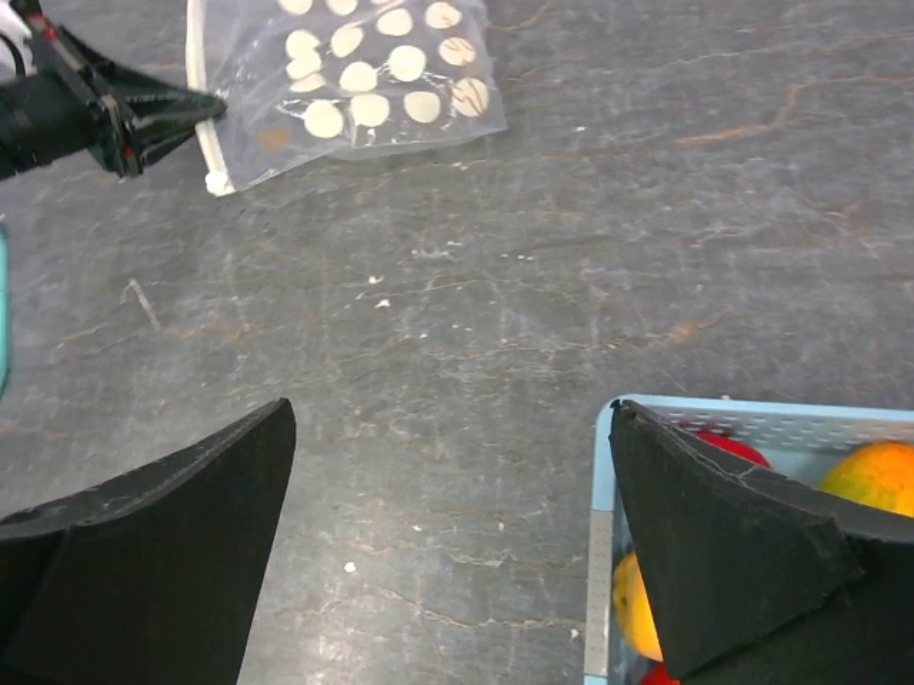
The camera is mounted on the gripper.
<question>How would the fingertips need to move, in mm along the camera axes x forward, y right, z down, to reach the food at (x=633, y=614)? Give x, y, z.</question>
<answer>(149, 97, 129)</answer>
